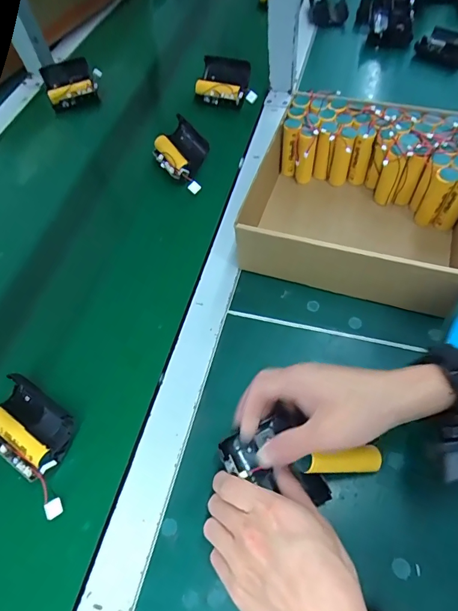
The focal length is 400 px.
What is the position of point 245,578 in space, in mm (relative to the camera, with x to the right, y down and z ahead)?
(11, 182, 264)

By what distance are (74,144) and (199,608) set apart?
749 millimetres

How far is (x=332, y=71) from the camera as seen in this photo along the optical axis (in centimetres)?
76.4

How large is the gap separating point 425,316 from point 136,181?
0.436 meters

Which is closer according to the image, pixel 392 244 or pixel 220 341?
pixel 220 341

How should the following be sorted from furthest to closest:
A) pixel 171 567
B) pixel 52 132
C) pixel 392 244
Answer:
pixel 52 132 > pixel 392 244 > pixel 171 567

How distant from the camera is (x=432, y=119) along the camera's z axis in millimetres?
457

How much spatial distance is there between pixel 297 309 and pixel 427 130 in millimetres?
257

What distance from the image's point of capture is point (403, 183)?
0.456 meters

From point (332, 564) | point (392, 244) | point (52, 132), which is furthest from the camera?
point (52, 132)

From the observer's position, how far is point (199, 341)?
413mm

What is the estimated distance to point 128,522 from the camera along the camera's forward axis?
0.327 m

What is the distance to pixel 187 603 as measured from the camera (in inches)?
11.86

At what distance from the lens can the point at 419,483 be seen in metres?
0.327

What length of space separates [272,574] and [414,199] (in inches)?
16.17

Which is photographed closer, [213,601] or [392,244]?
[213,601]

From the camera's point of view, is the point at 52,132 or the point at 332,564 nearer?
the point at 332,564

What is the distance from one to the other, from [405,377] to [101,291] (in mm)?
397

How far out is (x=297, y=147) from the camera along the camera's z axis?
48.5 centimetres

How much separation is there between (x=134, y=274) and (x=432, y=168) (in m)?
0.376

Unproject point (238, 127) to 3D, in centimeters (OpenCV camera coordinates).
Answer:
(1.4, -27.2, 60.6)

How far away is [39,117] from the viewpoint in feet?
2.304

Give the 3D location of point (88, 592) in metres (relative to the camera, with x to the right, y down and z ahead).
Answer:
(-0.109, 0.223, 0.307)
